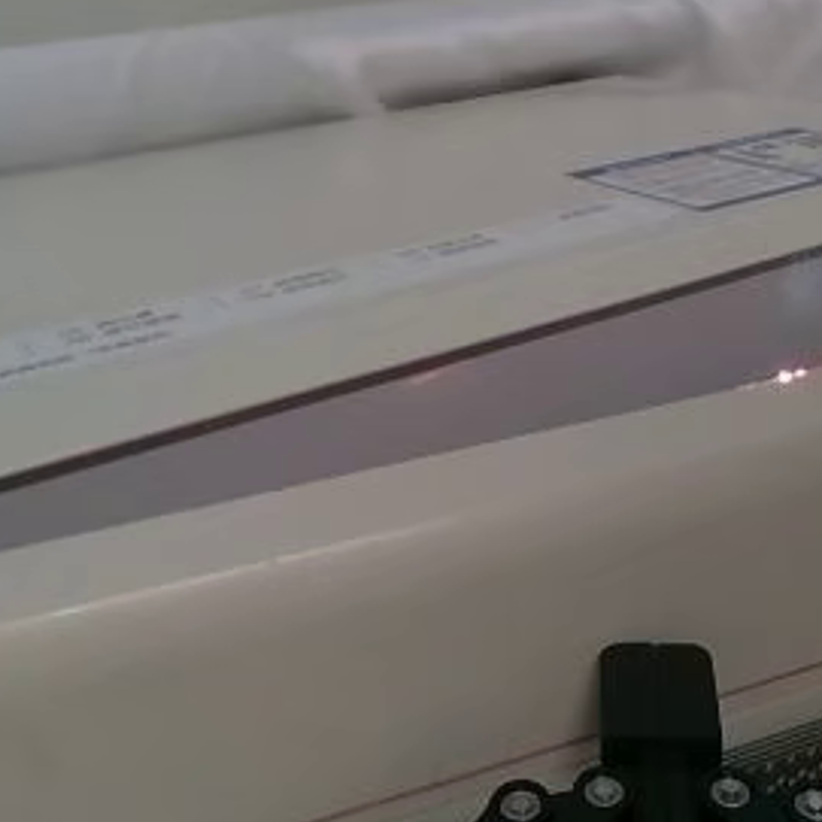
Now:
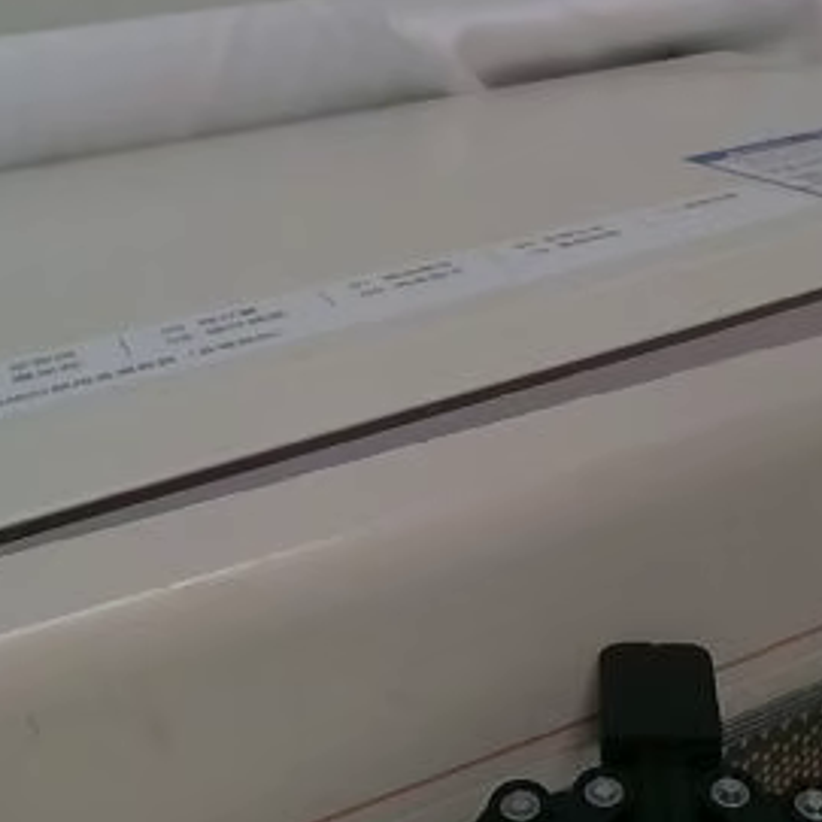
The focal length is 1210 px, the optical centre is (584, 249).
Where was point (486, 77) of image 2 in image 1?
[388, 100]
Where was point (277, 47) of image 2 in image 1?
[181, 71]
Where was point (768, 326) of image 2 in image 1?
[623, 320]
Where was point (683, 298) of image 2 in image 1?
[547, 297]
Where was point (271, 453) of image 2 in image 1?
[157, 435]
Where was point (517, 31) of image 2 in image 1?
[416, 57]
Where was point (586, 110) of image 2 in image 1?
[480, 131]
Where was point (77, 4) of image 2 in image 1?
out of view
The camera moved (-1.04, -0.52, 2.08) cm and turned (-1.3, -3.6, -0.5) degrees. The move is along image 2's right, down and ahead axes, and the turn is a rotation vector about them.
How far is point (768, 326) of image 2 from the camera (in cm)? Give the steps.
Same point in image 1: (623, 320)
Lens distortion: small
Without the rotation = (623, 320) rotated by (1.3, 3.6, 0.5) degrees = (699, 293)
Parallax in x = 699 - 768 = -69 px
Pixels from centre = 699 - 584 = 115 px
Depth = (focal length * move right - pixels from centre * move ahead) / parallax = (1210 * (-1.04) - 115 * 2.08) / (-69) = (-1258.4 - 239.2) / (-69) = -1497.6 / (-69) = 21.7 cm
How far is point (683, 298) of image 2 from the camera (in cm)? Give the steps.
Same point in image 1: (547, 297)
Lens distortion: small
Without the rotation = (547, 297) rotated by (1.3, 3.6, 0.5) degrees = (623, 270)
Parallax in x = 623 - 683 = -60 px
Pixels from centre = 623 - 584 = 39 px
Depth = (focal length * move right - pixels from centre * move ahead) / parallax = (1210 * (-1.04) - 39 * 2.08) / (-60) = (-1258.4 - 81.12) / (-60) = -1339.52 / (-60) = 22.3 cm
